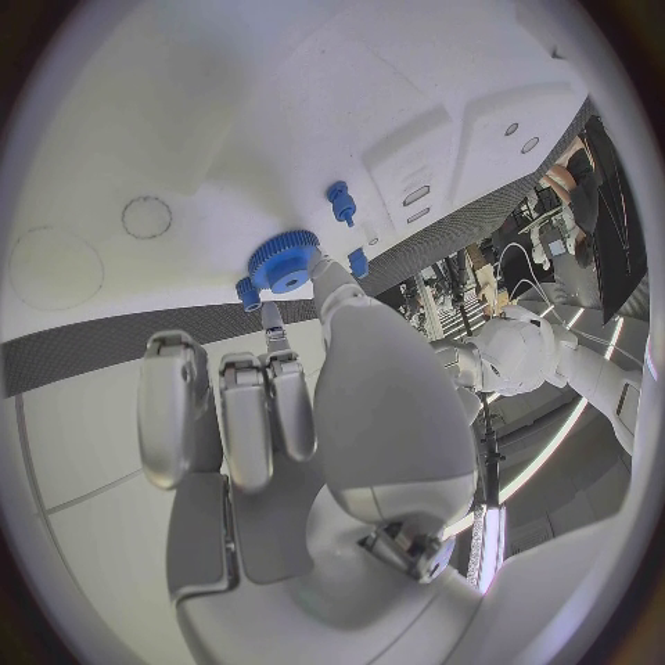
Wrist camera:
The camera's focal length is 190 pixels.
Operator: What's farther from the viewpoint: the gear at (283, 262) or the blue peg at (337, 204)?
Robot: the gear
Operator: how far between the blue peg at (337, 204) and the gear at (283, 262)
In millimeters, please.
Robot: ~54 millimeters
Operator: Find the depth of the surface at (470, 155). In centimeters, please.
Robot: ~9.1 centimeters
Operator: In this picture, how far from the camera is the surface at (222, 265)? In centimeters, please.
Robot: ~12.2 centimeters
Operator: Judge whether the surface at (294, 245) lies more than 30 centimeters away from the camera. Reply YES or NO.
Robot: NO
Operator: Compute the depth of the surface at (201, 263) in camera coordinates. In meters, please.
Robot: ~0.107 meters
